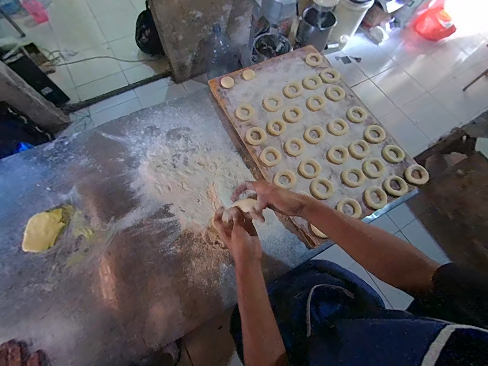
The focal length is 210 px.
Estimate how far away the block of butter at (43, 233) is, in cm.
51.2
